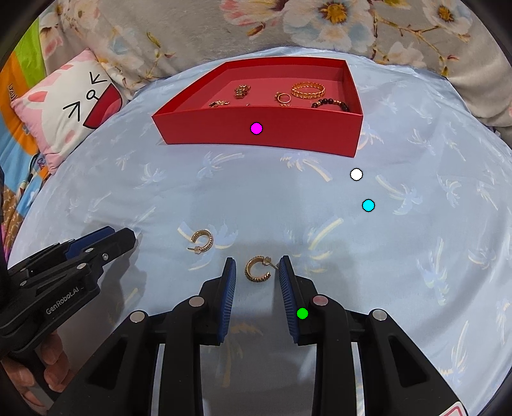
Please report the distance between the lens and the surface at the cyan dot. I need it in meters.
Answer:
0.145 meters
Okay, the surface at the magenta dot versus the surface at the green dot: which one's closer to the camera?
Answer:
the surface at the green dot
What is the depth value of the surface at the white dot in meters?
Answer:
0.165 meters
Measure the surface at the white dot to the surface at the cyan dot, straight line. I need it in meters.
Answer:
0.036 meters
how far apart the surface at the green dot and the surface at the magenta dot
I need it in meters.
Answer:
0.173 meters
